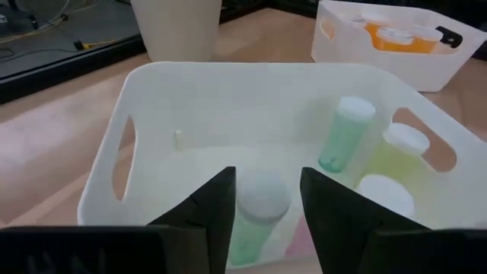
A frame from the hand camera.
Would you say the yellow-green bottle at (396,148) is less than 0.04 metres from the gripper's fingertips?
nope

